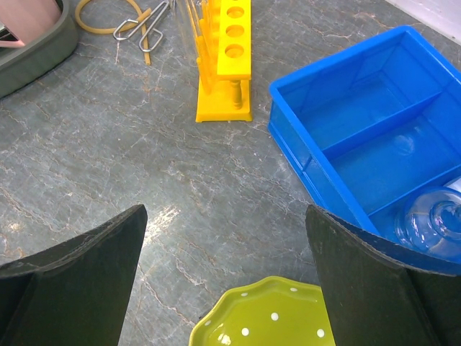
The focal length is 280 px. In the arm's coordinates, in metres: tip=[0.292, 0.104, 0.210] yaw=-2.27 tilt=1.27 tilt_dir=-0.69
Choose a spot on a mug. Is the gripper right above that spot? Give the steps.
Mug: at (27, 18)
Spot straight below the gripper: (231, 257)
Offset right in the image: about -0.273 m
Offset up in the image: about 0.306 m
Image right, in the arm's axes = (cos(yaw), sin(yaw)) = (cos(-2.27), sin(-2.27)) = (-0.644, -0.765)
Image up, in the arm's axes = (-sin(yaw), cos(yaw)) = (0.765, -0.644)
Move = offset right * image right + offset up * image up = -0.273 * (-0.644, -0.765) + 0.306 * (0.765, -0.644) = (0.410, 0.012) m
Target = tip + move = (0.292, 0.104) + (0.410, 0.012) = (0.702, 0.116) m
Distance to move = sqrt(0.410^2 + 0.012^2) = 0.410 m
Lined up (within 0.02 m)? 0.410 >= 0.02, so no
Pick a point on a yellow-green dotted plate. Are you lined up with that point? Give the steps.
Yellow-green dotted plate: at (276, 311)
Spot straight below the gripper: (231, 257)
Offset right in the image: about 0.046 m
Offset up in the image: about -0.057 m
Image right, in the arm's axes = (cos(yaw), sin(yaw)) = (cos(-2.27), sin(-2.27)) = (-0.644, -0.765)
Image up, in the arm's axes = (-sin(yaw), cos(yaw)) = (0.765, -0.644)
Move = offset right * image right + offset up * image up = 0.046 * (-0.644, -0.765) + (-0.057) * (0.765, -0.644) = (-0.073, 0.002) m
Target = tip + move = (0.292, 0.104) + (-0.073, 0.002) = (0.219, 0.106) m
Distance to move = sqrt((-0.073)^2 + 0.002^2) = 0.073 m
Lined up (within 0.02 m)? 0.073 >= 0.02, so no
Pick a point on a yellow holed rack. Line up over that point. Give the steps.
Yellow holed rack: at (223, 42)
Spot straight below the gripper: (231, 257)
Offset right in the image: about -0.005 m
Offset up in the image: about 0.233 m
Image right, in the arm's axes = (cos(yaw), sin(yaw)) = (cos(-2.27), sin(-2.27)) = (-0.644, -0.765)
Image up, in the arm's axes = (-sin(yaw), cos(yaw)) = (0.765, -0.644)
Move = offset right * image right + offset up * image up = -0.005 * (-0.644, -0.765) + 0.233 * (0.765, -0.644) = (0.181, -0.146) m
Target = tip + move = (0.292, 0.104) + (0.181, -0.146) = (0.473, -0.042) m
Distance to move = sqrt(0.181^2 + (-0.146)^2) = 0.233 m
Lined up already (within 0.02 m)? 0.233 >= 0.02, so no
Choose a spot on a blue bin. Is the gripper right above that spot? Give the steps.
Blue bin: at (378, 95)
Spot straight below the gripper: (231, 257)
Offset right in the image: about 0.211 m
Offset up in the image: about 0.220 m
Image right, in the arm's axes = (cos(yaw), sin(yaw)) = (cos(-2.27), sin(-2.27)) = (-0.644, -0.765)
Image up, in the arm's axes = (-sin(yaw), cos(yaw)) = (0.765, -0.644)
Move = offset right * image right + offset up * image up = 0.211 * (-0.644, -0.765) + 0.220 * (0.765, -0.644) = (0.032, -0.303) m
Target = tip + move = (0.292, 0.104) + (0.032, -0.303) = (0.324, -0.199) m
Distance to move = sqrt(0.032^2 + (-0.303)^2) = 0.305 m
Lined up (within 0.02 m)? 0.305 >= 0.02, so no
